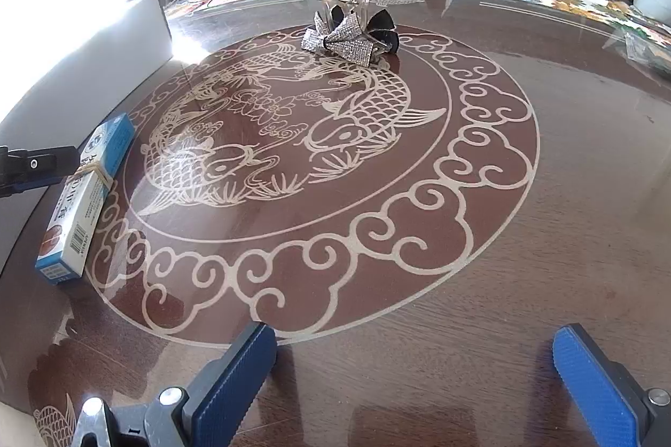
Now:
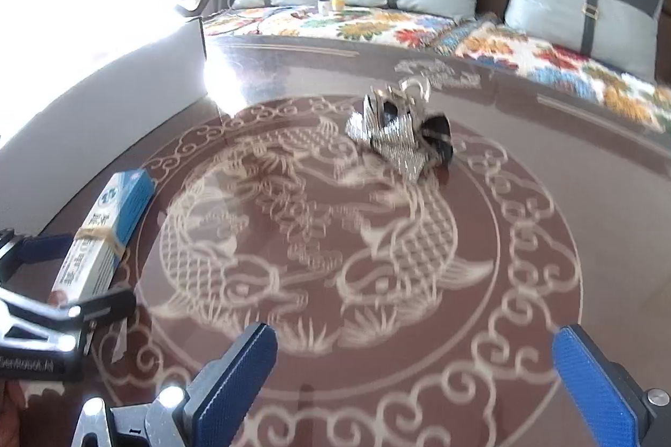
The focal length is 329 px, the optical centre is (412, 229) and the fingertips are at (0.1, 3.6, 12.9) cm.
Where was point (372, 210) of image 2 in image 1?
[331, 89]
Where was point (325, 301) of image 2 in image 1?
[294, 156]
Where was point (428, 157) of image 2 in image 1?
[377, 48]
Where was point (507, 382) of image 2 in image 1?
[474, 189]
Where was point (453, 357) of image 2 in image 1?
[418, 178]
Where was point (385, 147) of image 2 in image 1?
[337, 45]
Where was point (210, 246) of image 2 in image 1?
[189, 150]
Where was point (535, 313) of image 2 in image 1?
[492, 138]
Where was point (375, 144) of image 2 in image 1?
[328, 46]
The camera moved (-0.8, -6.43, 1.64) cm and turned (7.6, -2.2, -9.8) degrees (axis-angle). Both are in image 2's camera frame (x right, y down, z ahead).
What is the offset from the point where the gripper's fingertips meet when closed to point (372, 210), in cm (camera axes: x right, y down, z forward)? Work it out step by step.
Same point in image 1: (331, 89)
Lens distortion: too large to triangulate
Estimated depth ≈ 21.0 cm
Right of the camera = (x - centre x) · depth / focal length = (372 - 412) · 21.0 / 329 = -2.6 cm
Down from the camera = (y - centre y) · depth / focal length = (210 - 229) · 21.0 / 329 = -1.2 cm
From the fingertips = (right, down, depth) - fingertips = (-2.6, -1.2, 21.0) - (0.1, 3.6, 12.9) = (-2.7, -4.8, 8.1) cm
Between the fingers? no
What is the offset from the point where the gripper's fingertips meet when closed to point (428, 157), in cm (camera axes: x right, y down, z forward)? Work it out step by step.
Same point in image 1: (377, 48)
Lens distortion: too large to triangulate
Estimated depth ≈ 23.4 cm
Right of the camera = (x - centre x) · depth / focal length = (428 - 412) · 23.4 / 329 = 1.1 cm
Down from the camera = (y - centre y) · depth / focal length = (157 - 229) · 23.4 / 329 = -5.1 cm
From the fingertips = (right, down, depth) - fingertips = (1.1, -5.1, 23.4) - (0.1, 3.6, 12.9) = (1.0, -8.7, 10.5) cm
Between the fingers? no
